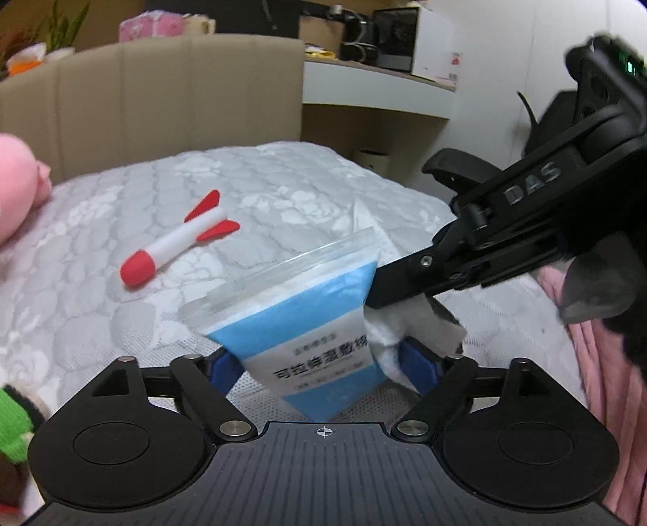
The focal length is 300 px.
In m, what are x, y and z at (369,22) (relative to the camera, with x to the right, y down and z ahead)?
(0.236, -1.279, 1.178)

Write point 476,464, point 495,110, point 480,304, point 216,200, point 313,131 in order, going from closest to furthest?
1. point 476,464
2. point 480,304
3. point 216,200
4. point 495,110
5. point 313,131

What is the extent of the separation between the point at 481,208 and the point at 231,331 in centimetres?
10.7

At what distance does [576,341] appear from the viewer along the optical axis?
26.0 centimetres

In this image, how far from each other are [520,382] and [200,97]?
854 millimetres

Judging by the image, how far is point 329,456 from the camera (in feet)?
0.177

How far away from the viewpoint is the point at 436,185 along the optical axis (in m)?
1.483

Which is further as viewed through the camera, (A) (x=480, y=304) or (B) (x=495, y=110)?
(B) (x=495, y=110)

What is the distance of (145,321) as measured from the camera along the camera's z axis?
24.9cm

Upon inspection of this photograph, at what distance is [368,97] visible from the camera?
1.038m

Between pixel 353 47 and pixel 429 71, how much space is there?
0.406m

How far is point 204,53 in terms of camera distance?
601mm

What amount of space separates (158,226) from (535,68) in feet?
5.049

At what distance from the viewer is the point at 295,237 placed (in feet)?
1.297

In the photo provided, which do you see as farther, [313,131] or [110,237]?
[313,131]

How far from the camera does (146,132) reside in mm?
625

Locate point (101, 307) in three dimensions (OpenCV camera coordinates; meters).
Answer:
(-0.233, 0.041, 0.252)

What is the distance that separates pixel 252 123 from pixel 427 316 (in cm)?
81.3

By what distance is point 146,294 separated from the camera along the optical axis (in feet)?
0.904

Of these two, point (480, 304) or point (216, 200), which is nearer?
point (480, 304)

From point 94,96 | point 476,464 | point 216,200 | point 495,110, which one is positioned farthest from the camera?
point 495,110

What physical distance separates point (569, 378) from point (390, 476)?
1.027 ft

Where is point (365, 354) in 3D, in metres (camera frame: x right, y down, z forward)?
(0.019, 0.040, 0.136)
